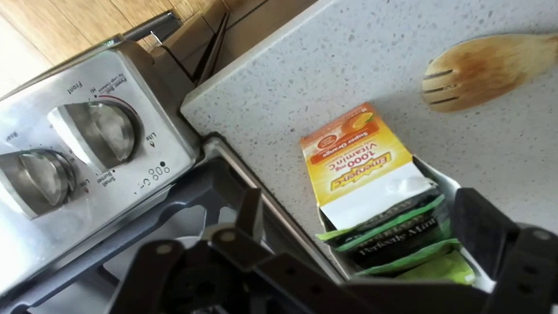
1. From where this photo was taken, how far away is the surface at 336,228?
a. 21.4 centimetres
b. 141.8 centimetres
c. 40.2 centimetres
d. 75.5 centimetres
a. 21.4 centimetres
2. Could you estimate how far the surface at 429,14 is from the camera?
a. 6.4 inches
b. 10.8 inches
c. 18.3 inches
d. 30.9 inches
b. 10.8 inches
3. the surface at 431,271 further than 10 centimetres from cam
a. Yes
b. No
a. Yes
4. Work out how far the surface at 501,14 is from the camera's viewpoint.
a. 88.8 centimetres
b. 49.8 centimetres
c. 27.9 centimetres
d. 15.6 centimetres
c. 27.9 centimetres
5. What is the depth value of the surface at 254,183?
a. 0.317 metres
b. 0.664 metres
a. 0.317 metres
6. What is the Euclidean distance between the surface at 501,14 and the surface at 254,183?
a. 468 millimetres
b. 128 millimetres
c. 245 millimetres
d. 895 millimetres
c. 245 millimetres
